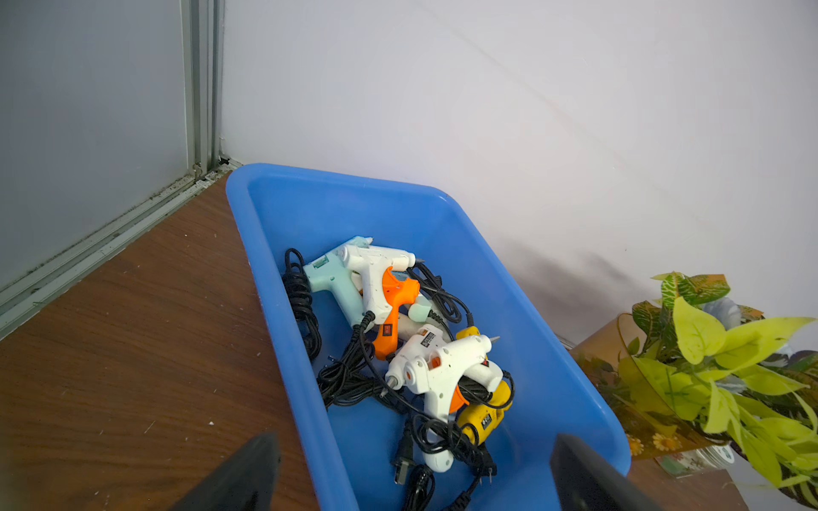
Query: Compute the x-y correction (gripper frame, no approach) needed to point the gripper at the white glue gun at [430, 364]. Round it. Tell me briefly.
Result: Shift 2 centimeters to the right and 12 centimeters down.
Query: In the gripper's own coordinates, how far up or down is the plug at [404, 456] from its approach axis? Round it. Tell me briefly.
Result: It's 19 centimeters down.
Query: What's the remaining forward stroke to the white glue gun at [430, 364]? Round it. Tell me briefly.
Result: Something like 16 centimeters.
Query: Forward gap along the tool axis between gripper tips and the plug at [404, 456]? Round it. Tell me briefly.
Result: 12 centimeters along the approach axis.
